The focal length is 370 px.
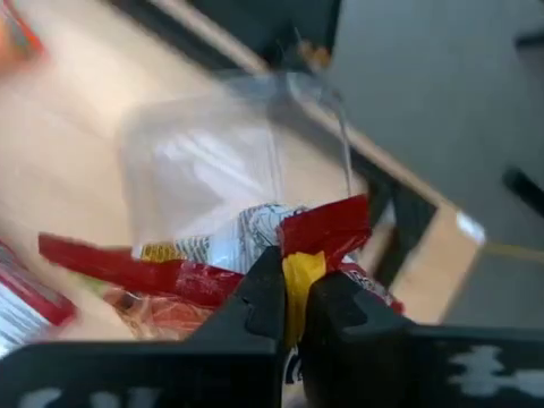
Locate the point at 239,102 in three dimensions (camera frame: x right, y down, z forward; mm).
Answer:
(-30, -92, 334)

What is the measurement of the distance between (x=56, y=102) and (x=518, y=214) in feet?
5.768

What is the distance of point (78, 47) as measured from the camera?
28.4 cm

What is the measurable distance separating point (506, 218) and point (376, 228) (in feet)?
4.693

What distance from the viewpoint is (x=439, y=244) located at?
0.445 meters

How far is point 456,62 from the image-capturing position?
4.479 feet

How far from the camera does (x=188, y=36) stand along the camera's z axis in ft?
1.000

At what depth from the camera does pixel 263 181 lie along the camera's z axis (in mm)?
354

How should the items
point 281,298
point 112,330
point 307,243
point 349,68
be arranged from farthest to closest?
point 349,68
point 112,330
point 307,243
point 281,298

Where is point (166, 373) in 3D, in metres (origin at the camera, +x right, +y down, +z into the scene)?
(-0.010, 0.016, 0.034)

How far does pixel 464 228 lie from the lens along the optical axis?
17.93 inches

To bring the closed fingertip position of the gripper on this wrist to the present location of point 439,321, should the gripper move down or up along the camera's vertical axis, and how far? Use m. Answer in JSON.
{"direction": "down", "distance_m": 0.128}

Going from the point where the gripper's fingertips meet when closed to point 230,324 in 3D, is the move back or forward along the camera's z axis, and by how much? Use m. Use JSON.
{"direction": "back", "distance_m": 0.048}

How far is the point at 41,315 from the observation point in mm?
286

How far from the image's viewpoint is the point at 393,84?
1.276 m

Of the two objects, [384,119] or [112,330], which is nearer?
[112,330]

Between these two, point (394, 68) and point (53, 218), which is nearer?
point (53, 218)

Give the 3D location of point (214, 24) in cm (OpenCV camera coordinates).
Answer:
(-4.9, -15.4, 31.2)

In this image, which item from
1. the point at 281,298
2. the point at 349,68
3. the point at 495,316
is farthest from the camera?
the point at 495,316

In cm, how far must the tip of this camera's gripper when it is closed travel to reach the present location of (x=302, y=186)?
26.4

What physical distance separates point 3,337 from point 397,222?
374 mm

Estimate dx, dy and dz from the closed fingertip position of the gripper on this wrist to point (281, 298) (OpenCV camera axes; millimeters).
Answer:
(-1, 0, -37)

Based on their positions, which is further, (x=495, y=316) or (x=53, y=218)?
(x=495, y=316)

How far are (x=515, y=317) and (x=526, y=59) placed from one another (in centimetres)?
107.4

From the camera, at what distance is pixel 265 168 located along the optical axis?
1.159ft

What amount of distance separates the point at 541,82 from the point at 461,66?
40.9cm

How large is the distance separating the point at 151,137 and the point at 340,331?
0.287m
